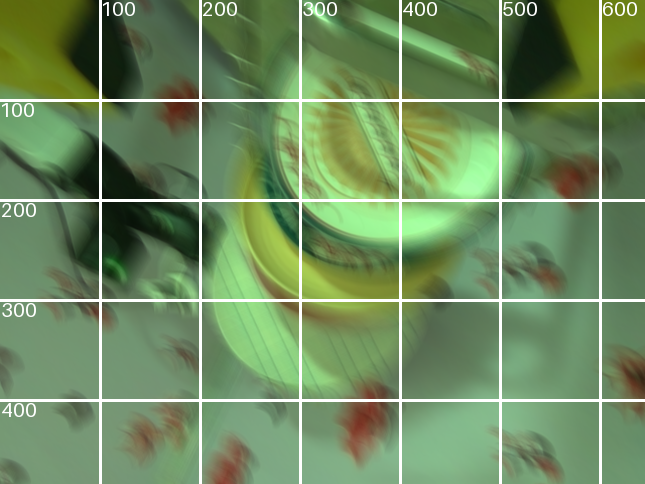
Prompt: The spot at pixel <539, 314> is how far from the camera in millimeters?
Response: 524

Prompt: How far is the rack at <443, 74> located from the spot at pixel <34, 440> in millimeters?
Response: 792

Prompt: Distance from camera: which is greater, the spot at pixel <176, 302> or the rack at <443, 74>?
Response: spot at pixel <176, 302>

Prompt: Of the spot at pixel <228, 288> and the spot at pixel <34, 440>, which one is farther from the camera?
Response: spot at pixel <34, 440>

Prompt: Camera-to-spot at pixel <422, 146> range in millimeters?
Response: 279

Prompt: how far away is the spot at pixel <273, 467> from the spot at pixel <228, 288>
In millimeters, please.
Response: 390

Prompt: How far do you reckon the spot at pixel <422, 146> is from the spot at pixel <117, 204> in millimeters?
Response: 370

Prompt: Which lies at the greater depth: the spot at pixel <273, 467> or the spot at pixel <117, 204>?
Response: spot at pixel <273, 467>

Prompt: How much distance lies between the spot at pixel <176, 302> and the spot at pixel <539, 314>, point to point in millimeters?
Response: 475

